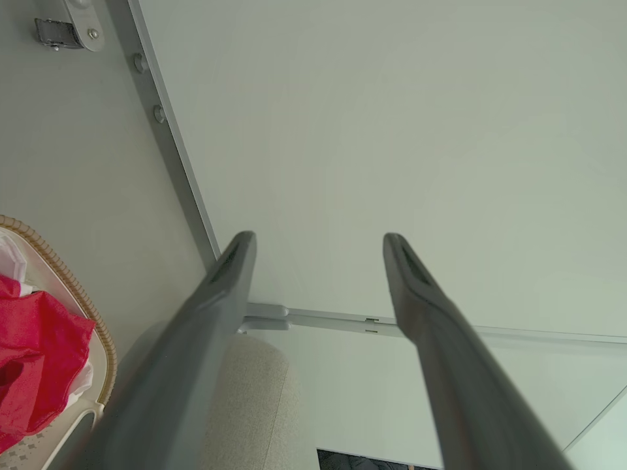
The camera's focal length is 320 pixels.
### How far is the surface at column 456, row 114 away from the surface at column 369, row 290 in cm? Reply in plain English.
Taking depth into account, the surface at column 456, row 114 and the surface at column 369, row 290 are 47.4 centimetres apart.

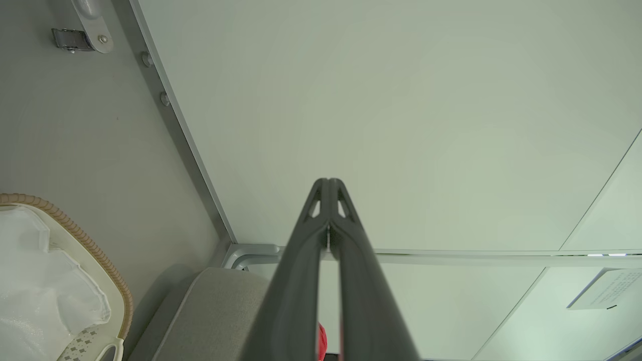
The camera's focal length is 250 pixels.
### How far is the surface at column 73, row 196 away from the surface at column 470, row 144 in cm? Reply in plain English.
Taking depth into account, the surface at column 73, row 196 and the surface at column 470, row 144 are 84.4 centimetres apart.

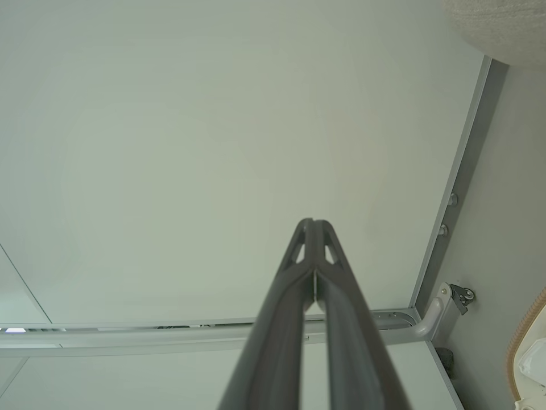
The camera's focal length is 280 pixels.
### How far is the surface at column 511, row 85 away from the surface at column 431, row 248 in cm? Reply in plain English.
Taking depth into account, the surface at column 511, row 85 and the surface at column 431, row 248 are 45.8 centimetres apart.

